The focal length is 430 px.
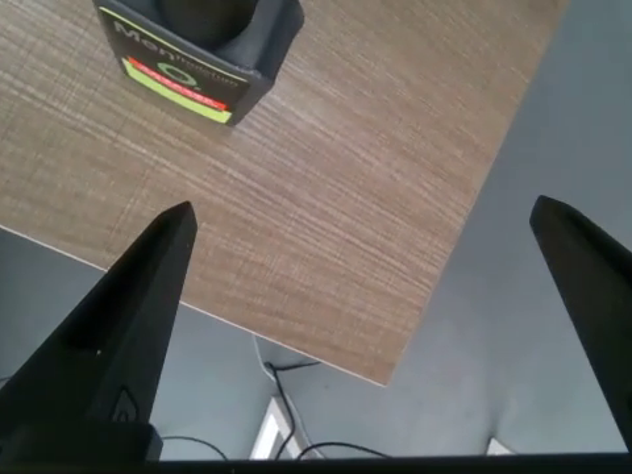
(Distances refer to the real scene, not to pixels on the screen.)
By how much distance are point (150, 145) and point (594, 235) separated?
213 millimetres

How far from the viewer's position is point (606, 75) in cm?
125.6

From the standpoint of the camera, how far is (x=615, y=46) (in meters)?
1.25

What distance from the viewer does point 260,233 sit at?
0.854ft

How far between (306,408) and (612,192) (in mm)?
1146

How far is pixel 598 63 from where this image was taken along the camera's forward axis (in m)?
1.24

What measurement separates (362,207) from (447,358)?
1069 millimetres

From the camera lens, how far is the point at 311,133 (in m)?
0.27

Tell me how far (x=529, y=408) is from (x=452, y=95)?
135.6 centimetres

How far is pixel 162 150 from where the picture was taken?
9.39 inches

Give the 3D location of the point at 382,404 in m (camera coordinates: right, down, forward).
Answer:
(0.185, 0.464, 1.184)

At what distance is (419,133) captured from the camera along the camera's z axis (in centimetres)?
28.9

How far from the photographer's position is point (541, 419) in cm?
135.7

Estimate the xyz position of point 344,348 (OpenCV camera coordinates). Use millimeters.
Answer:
(19, 73, 284)

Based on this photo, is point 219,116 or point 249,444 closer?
point 219,116

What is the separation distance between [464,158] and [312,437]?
1027 mm

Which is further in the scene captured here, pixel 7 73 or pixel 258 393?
pixel 258 393

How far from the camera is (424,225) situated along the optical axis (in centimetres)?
29.7

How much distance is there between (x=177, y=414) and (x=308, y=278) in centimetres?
91.2

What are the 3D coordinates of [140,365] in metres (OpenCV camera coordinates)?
(-0.036, 0.026, 0.089)

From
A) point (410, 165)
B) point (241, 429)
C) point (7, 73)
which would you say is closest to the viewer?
point (7, 73)

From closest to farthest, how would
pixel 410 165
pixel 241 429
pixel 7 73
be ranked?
1. pixel 7 73
2. pixel 410 165
3. pixel 241 429
